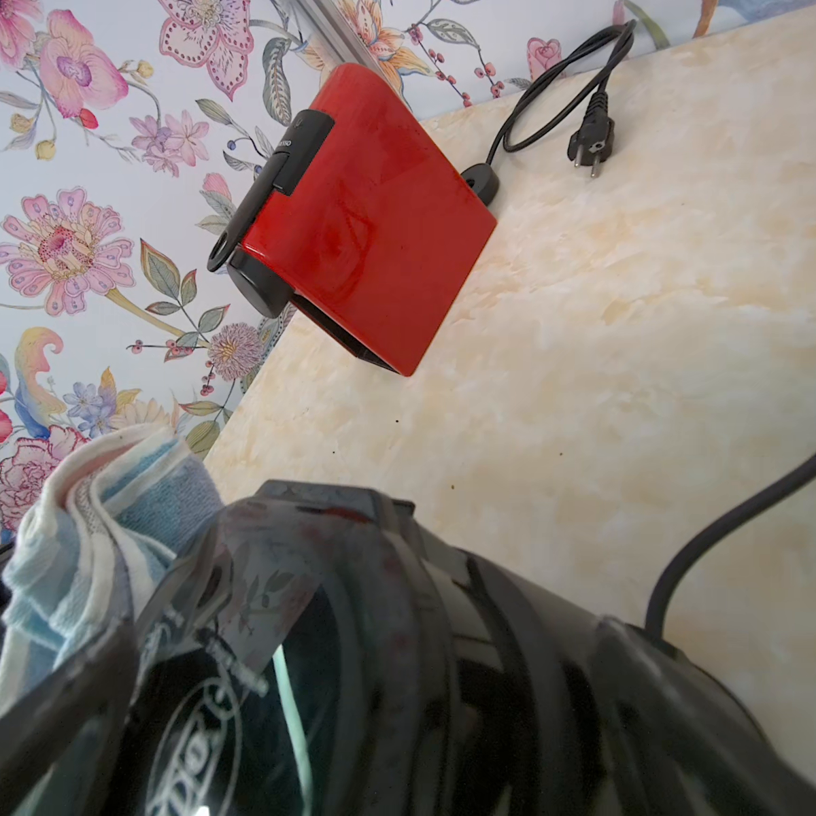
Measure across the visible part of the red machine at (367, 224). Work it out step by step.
True span ≈ 21.0 cm
Edge pixels: (267, 161), (462, 284)
Span in the image = √((462 − 267)² + (284 − 161)²) = 231 px
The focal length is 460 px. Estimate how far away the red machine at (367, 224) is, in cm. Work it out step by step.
Depth = focal length × true span / span in the image = 460 × 21.0 / 231 = 41.8 cm
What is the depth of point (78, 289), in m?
0.618
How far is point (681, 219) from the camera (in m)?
0.327
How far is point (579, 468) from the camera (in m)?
0.297
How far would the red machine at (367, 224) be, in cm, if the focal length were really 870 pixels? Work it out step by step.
Depth = focal length × true span / span in the image = 870 × 21.0 / 231 = 79.1 cm
